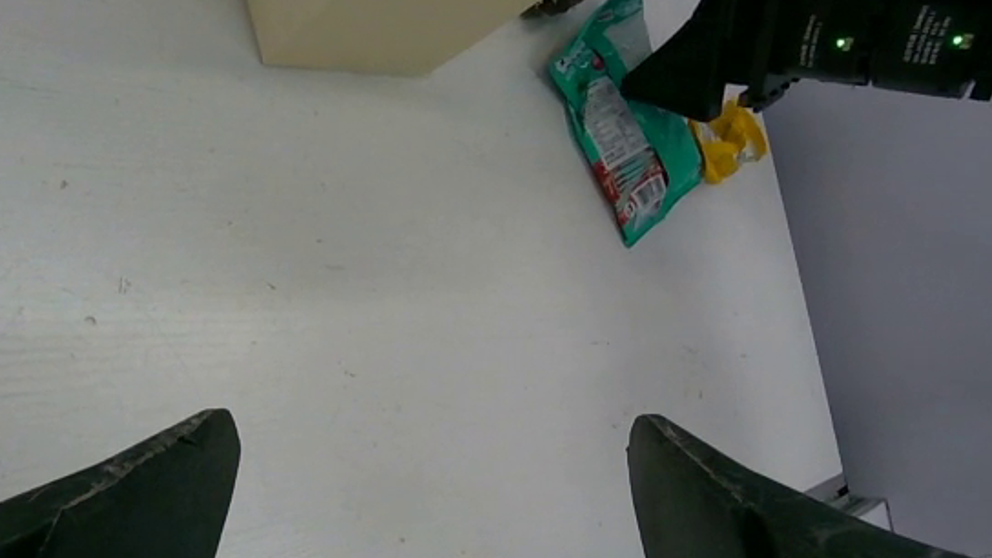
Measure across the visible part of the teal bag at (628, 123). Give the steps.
Real size ≈ 15.6 cm
Edge pixels: (594, 16), (659, 221)
Size in the image = √((659 − 594)² + (221 − 16)²) = 215 px
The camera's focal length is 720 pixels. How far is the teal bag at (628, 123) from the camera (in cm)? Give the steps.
Distance from the camera = focal length × real size ÷ size in the image = 720 × 15.6 ÷ 215 = 52.2 cm
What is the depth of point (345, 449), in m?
0.34
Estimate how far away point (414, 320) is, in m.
0.39
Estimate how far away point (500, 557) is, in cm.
39.6
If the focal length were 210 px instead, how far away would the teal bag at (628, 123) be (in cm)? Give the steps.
Distance from the camera = focal length × real size ÷ size in the image = 210 × 15.6 ÷ 215 = 15.2 cm
